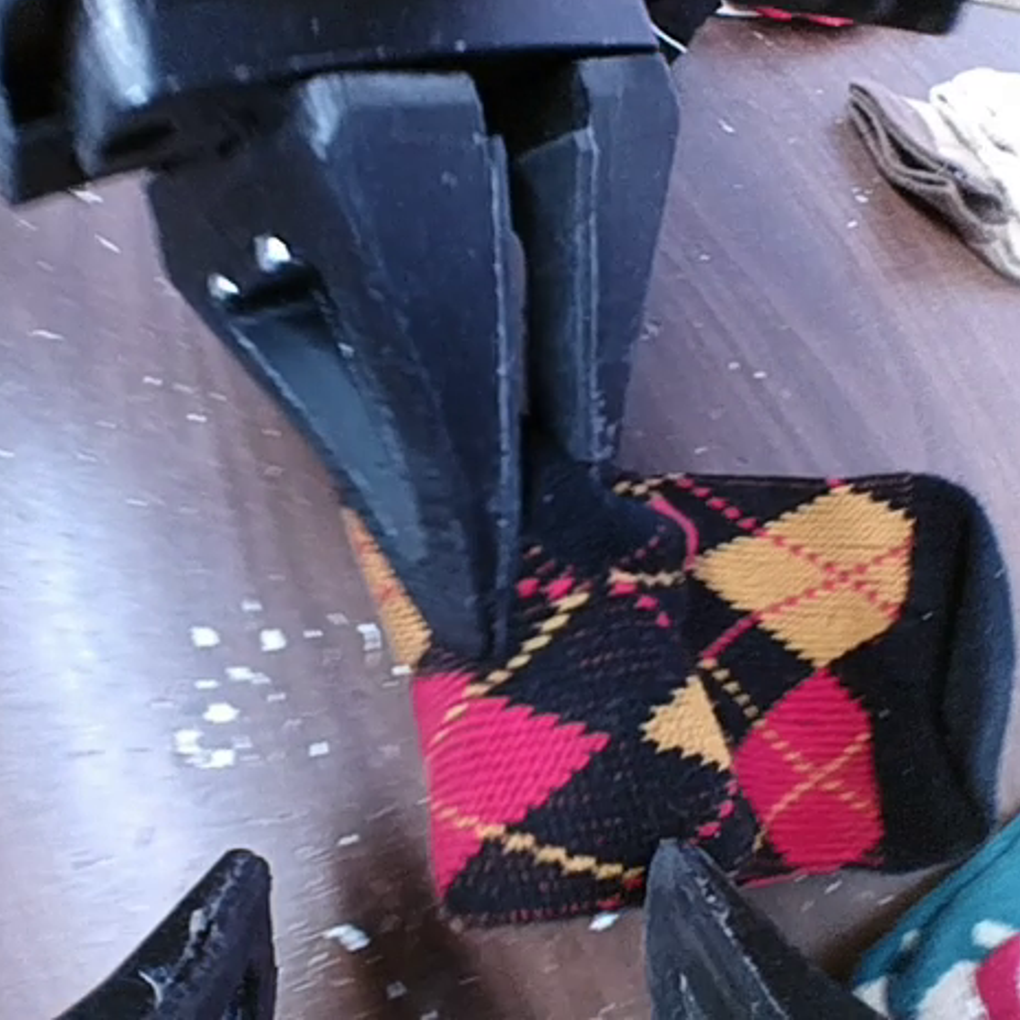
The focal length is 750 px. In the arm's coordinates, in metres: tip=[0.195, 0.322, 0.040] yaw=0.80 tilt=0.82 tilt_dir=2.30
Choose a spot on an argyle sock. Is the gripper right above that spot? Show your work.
Argyle sock: at (759, 667)
Going straight down, the gripper lands at: (461, 889)
Offset right in the picture ≈ 0.057 m
Offset up in the picture ≈ 0.033 m
Picture right, in the arm's axes = (cos(yaw), sin(yaw)) = (cos(0.80), sin(0.80)) = (0.697, 0.717)
Picture up, in the arm's axes = (-sin(yaw), cos(yaw)) = (-0.717, 0.697)
Move = offset right · picture right + offset up · picture up = 0.057 · (0.697, 0.717) + 0.033 · (-0.717, 0.697) = (0.016, 0.064) m
Goal = tip + move = (0.195, 0.322) + (0.016, 0.064) = (0.211, 0.386) m
Length of the move = √(0.016² + 0.064²) = 0.066 m
Lined up (within 0.02 m)? 0.066 ≥ 0.02, so no
